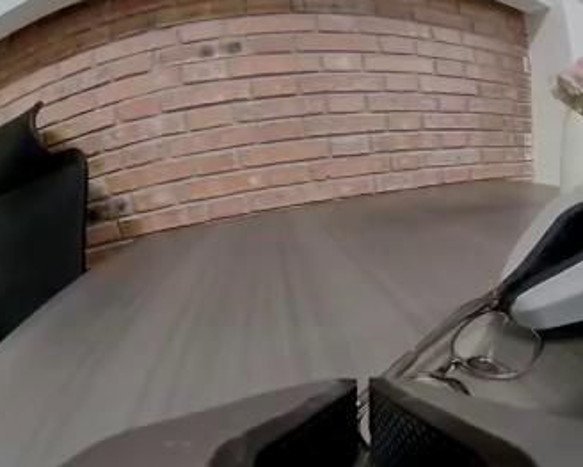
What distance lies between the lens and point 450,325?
161 millimetres

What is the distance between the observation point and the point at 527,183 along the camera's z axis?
0.611 metres

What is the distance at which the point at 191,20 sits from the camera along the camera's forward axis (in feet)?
2.050

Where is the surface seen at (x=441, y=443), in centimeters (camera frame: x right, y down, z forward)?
(3.7, 5.8, 5.3)

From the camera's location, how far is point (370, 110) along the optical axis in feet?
2.353

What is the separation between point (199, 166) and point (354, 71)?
49.8 centimetres

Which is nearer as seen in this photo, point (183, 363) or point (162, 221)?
point (183, 363)

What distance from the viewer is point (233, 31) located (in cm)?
64.1

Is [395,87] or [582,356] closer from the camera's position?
[582,356]

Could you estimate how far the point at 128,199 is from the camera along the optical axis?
0.721 meters

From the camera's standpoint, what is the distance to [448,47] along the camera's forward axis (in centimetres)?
67.7

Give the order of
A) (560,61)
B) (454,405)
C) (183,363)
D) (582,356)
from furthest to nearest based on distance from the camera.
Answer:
(560,61)
(183,363)
(582,356)
(454,405)

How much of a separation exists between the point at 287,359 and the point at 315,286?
102mm

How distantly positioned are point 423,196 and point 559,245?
54.2 cm

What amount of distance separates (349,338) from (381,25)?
87.0cm

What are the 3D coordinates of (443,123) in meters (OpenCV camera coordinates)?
(0.473, -0.368, 0.738)

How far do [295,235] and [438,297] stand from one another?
29.3cm

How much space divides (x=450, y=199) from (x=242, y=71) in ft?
2.056

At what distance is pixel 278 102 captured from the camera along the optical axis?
69.6 centimetres

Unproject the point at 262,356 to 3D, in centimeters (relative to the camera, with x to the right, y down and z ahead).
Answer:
(-2.3, 8.7, 18.6)

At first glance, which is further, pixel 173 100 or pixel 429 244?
pixel 173 100

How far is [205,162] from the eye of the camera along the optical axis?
28.23 inches

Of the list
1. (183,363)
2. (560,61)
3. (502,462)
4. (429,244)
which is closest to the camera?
(502,462)
